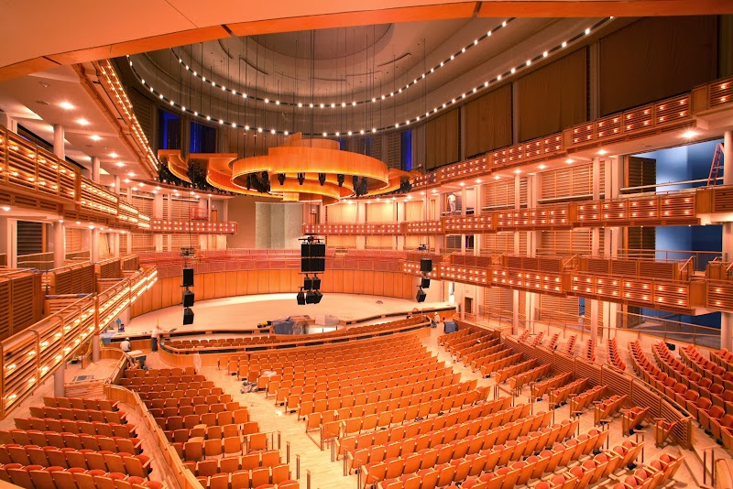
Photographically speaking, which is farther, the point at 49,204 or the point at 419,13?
the point at 49,204

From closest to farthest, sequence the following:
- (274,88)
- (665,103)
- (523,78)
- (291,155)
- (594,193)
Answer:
1. (291,155)
2. (665,103)
3. (594,193)
4. (523,78)
5. (274,88)

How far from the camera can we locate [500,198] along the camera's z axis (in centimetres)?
2155

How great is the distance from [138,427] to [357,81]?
2406 centimetres

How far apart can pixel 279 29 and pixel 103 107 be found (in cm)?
884

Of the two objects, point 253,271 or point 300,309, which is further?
point 253,271

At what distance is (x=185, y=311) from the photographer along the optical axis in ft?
48.9

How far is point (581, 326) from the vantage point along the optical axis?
17.7m

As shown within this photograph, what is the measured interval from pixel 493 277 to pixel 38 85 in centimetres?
1719

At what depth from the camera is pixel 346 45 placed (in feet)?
71.3

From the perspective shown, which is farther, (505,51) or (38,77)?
(505,51)

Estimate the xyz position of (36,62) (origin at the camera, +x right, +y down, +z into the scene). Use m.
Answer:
(-2.51, -1.38, 2.68)

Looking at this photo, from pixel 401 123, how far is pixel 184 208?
1749cm

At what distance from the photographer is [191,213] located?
26.5m

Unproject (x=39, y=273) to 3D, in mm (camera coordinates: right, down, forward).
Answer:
(-6475, 572, 6980)

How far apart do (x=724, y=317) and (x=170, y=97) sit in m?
29.3

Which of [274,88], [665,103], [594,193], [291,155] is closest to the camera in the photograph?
[291,155]

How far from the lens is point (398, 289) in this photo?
89.6 ft

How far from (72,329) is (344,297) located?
68.8ft

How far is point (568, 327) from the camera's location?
59.5 ft

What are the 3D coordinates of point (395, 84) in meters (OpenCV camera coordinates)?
(2.07, -11.49, 25.30)

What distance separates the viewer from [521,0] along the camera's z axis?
1856 mm

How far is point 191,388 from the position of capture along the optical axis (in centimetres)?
1095
